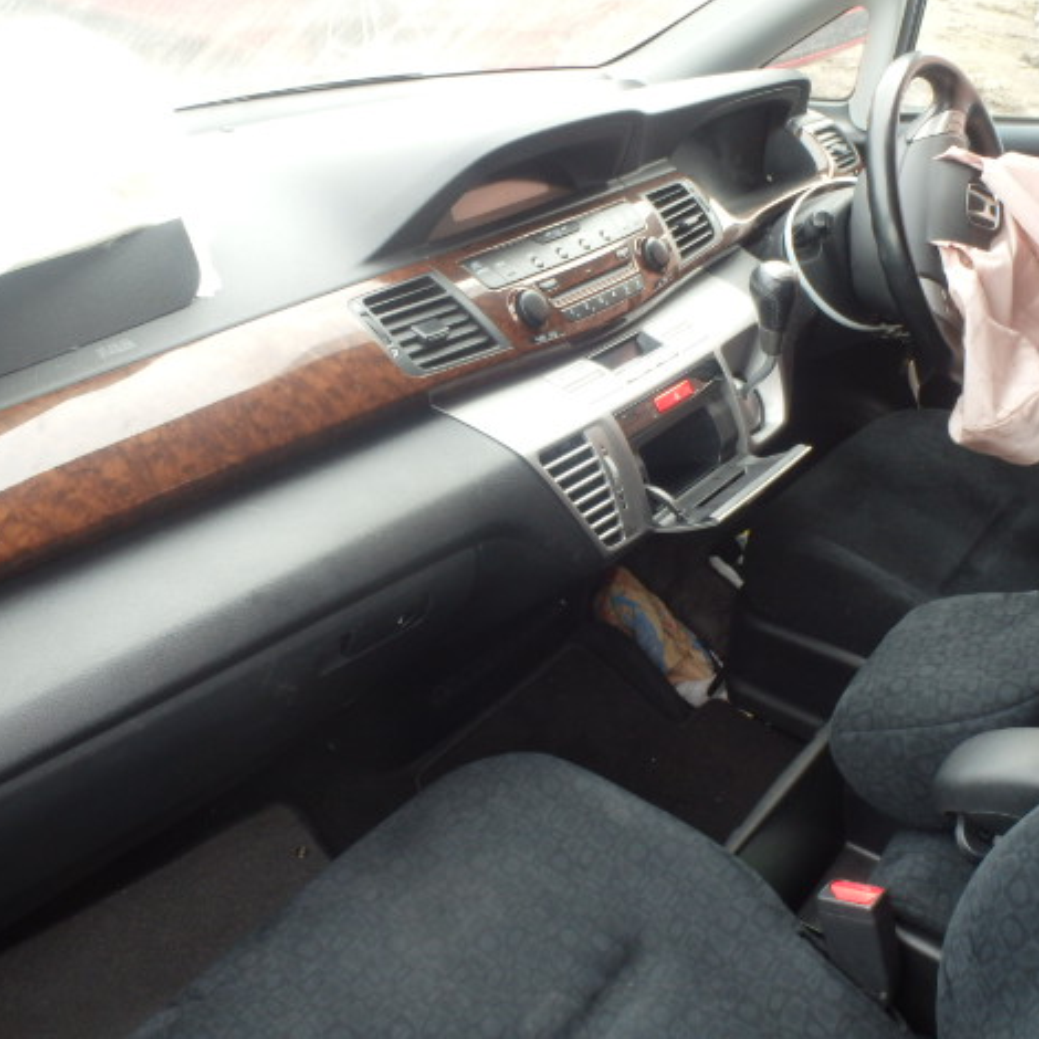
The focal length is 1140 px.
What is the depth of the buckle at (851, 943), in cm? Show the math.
Edges: (859, 882), (877, 1002)
Actual size ≈ 8.6 cm
Size in pixels = sqrt((877 - 859)^2 + (1002 - 882)^2) = 121 px
Depth = focal length * actual size / size in pixels = 1140 * 8.6 / 121 = 81.0 cm
